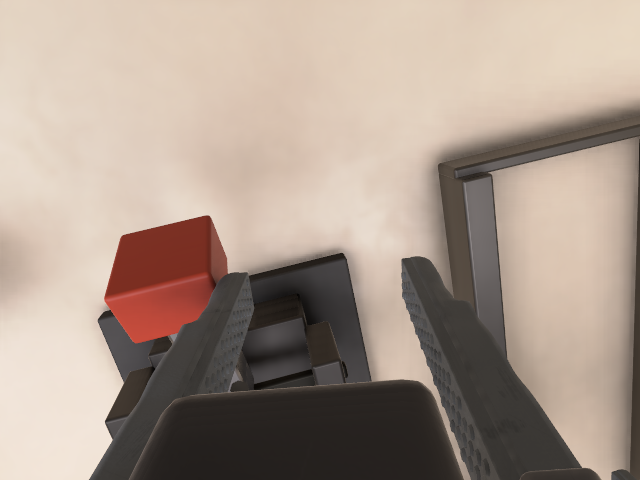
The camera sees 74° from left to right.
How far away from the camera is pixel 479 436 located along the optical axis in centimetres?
8.1

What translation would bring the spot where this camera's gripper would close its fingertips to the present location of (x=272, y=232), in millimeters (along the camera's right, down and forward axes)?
(-35, -23, 120)

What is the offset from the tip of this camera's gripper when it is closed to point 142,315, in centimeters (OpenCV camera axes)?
(-7.0, 1.1, -0.6)

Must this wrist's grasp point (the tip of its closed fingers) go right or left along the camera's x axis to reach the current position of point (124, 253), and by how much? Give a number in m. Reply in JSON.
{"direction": "left", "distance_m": 0.082}

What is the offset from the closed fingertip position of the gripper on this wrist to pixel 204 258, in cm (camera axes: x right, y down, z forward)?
(-4.7, -1.0, -0.5)

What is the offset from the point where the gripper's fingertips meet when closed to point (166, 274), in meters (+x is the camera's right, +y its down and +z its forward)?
(-0.060, -0.005, -0.009)

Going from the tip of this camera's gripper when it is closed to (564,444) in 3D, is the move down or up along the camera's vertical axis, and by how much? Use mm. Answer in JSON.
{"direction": "down", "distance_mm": 19}

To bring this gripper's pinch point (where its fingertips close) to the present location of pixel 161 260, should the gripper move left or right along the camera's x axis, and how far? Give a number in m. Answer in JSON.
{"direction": "left", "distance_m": 0.064}

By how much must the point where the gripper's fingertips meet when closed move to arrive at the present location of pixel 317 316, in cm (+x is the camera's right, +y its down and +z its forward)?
(-0.4, 3.6, 12.9)

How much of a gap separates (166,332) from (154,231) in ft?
0.14

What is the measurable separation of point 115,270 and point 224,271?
4.3cm

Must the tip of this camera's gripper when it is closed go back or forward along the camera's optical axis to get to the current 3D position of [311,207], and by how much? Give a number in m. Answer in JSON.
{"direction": "forward", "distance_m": 0.119}

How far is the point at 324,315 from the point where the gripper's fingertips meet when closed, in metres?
0.13

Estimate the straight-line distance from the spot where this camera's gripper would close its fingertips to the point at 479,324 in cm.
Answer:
6.7

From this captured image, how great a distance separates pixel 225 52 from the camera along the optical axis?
25.2cm

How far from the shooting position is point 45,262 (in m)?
0.27

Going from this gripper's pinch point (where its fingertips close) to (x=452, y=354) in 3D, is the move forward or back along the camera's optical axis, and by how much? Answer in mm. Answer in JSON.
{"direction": "back", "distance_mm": 64}

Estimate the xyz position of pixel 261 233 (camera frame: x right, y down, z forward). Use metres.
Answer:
(-0.040, -0.004, 0.287)

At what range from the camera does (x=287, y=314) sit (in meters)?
0.26

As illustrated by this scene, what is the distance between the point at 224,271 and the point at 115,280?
0.04m
